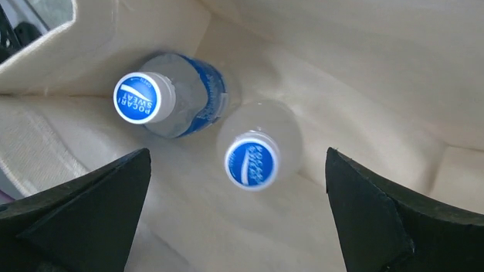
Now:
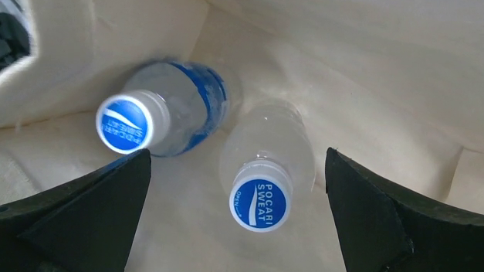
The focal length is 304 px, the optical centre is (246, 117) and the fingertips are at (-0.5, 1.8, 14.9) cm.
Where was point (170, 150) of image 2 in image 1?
[175, 129]
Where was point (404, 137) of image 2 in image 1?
[391, 135]
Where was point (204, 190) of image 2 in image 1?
[206, 172]
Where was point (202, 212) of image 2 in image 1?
[203, 189]
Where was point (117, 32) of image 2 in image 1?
[134, 19]
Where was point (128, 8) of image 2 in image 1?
[143, 0]
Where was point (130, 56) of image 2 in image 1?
[144, 42]
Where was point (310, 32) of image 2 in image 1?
[302, 34]
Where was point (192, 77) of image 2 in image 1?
[195, 66]
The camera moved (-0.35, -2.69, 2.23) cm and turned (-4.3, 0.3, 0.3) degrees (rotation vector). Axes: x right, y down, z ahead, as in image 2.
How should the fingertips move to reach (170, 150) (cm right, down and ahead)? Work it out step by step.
Match in image 1: (175, 129)
Lens distortion: small
Corrected for the turn = (175, 129) rotated by (4.3, -0.3, -0.3) degrees = (173, 107)
Disparity in y = 107 - 150 = -43 px
Pixels from centre = 107 - 117 = -10 px
Depth = (focal length · move down - pixels from centre · move ahead) / disparity = (304 · (-2.69) - (-10) · 2.23) / (-43) = (-817.76 - (-22.3)) / (-43) = -795.46 / (-43) = 18.5 cm
Right of the camera = (x - centre x) · depth / focal length = (170 - 246) · 18.5 / 304 = -4.6 cm
Down from the camera = (y - centre y) · depth / focal length = (150 - 117) · 18.5 / 304 = 2.0 cm
From the fingertips = (right, down, depth) - fingertips = (-4.6, 2.0, 18.5) - (-0.5, 1.8, 14.9) = (-4.1, 0.2, 3.6) cm
Between the fingers? no
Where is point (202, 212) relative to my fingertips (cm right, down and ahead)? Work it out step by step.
Match in image 1: (203, 189)
Lens distortion: small
Corrected for the turn = (203, 189) rotated by (4.3, -0.3, -0.3) degrees = (202, 166)
Disparity in y = 166 - 212 = -46 px
Pixels from centre = 166 - 117 = 49 px
Depth = (focal length · move down - pixels from centre · move ahead) / disparity = (304 · (-2.69) - 49 · 2.23) / (-46) = (-817.76 - 109.27) / (-46) = -927.03 / (-46) = 20.2 cm
Right of the camera = (x - centre x) · depth / focal length = (202 - 246) · 20.2 / 304 = -2.9 cm
Down from the camera = (y - centre y) · depth / focal length = (212 - 117) · 20.2 / 304 = 6.3 cm
From the fingertips = (right, down, depth) - fingertips = (-2.9, 6.3, 20.2) - (-0.5, 1.8, 14.9) = (-2.4, 4.5, 5.3) cm
Between the fingers? no
